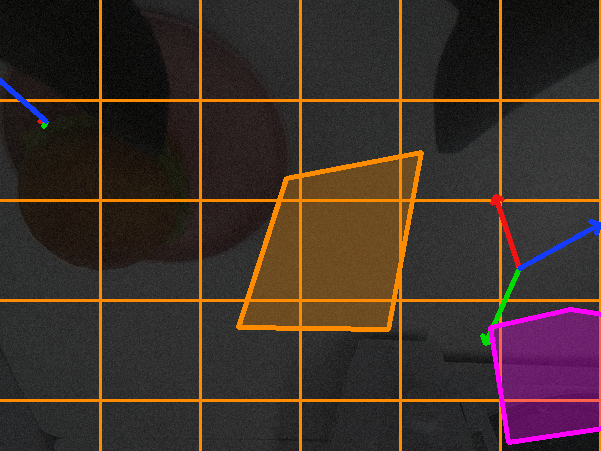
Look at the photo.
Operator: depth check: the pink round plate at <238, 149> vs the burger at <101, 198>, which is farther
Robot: the pink round plate
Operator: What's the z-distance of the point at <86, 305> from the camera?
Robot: 492 millimeters
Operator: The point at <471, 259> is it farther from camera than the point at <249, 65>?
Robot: yes
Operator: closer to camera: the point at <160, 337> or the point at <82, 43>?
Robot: the point at <82, 43>
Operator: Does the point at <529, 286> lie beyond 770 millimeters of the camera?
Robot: no
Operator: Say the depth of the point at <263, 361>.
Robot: 558 millimeters
